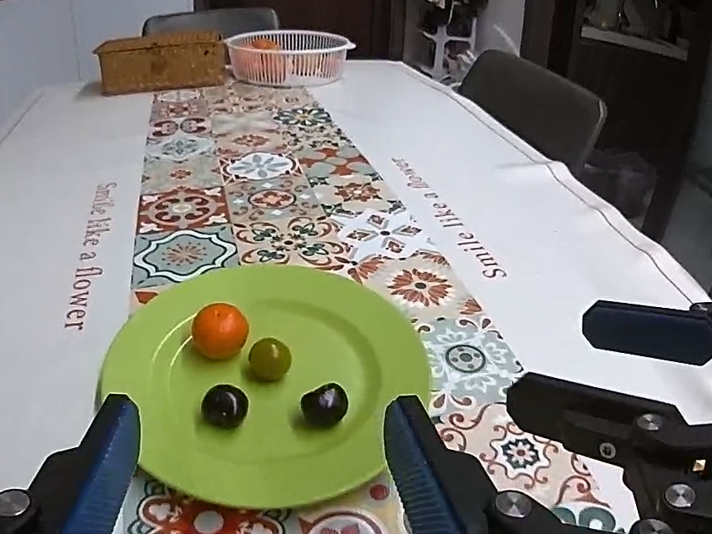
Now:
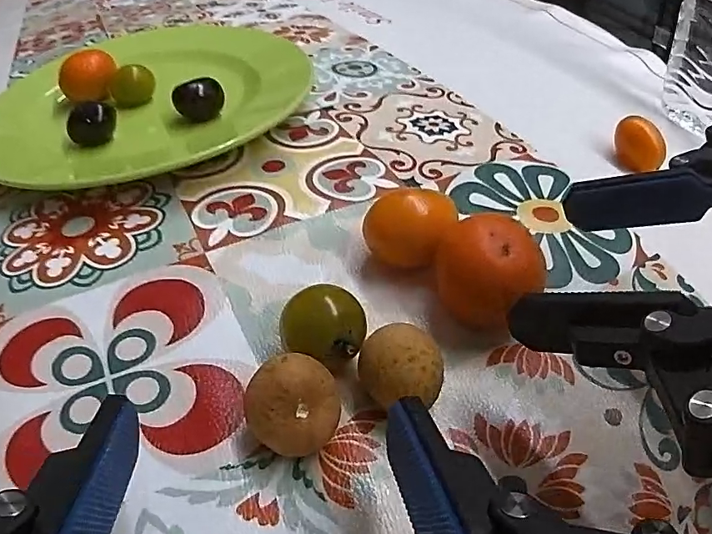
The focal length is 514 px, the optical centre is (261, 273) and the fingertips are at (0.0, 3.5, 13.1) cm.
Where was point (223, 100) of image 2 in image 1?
[345, 410]
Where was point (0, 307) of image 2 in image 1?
out of view
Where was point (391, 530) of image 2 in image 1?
out of view
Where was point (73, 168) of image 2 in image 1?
[205, 456]
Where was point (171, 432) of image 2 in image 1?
out of view
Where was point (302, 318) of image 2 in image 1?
out of view
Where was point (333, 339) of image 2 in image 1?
out of view
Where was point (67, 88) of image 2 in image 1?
[201, 343]
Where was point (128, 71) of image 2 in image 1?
[264, 349]
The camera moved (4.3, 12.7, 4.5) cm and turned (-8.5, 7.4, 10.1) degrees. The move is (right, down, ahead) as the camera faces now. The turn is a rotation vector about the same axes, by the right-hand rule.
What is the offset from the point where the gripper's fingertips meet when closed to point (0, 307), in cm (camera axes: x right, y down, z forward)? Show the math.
In image 1: out of view, so can't triangulate
Estimated depth ≈ 19.5 cm
Right of the camera ≈ -10.9 cm
Down from the camera ≈ 1.4 cm
Offset = (right, down, depth) − fingertips = (-10.9, 1.4, 19.5) − (0.0, 3.5, 13.1) = (-10.9, -2.1, 6.4) cm
Would closing now pinch that exact spot? no
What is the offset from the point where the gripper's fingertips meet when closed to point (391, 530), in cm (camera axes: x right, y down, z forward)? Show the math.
In image 1: out of view, so can't triangulate
Estimated depth ≈ 12.4 cm
Right of the camera ≈ 3.5 cm
Down from the camera ≈ 7.0 cm
Offset = (right, down, depth) − fingertips = (3.5, 7.0, 12.4) − (0.0, 3.5, 13.1) = (3.5, 3.5, -0.7) cm
Would closing now pinch that exact spot? no
